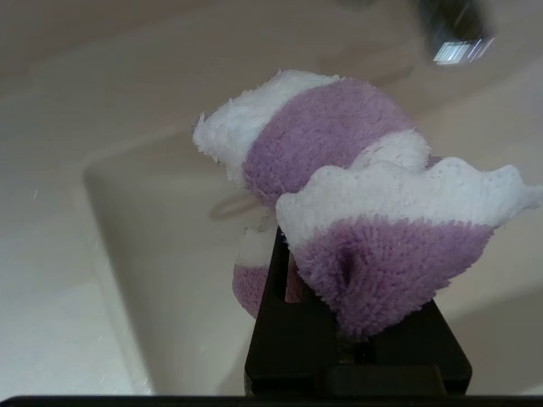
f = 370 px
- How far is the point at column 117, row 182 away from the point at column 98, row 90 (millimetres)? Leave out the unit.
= 93
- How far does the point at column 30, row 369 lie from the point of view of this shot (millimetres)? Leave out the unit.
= 399
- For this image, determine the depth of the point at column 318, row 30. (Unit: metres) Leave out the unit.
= 0.354
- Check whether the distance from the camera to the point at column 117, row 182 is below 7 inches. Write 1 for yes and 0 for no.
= 0
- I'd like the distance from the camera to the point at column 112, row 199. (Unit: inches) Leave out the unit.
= 14.1
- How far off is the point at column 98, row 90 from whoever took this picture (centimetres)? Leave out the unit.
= 37.4
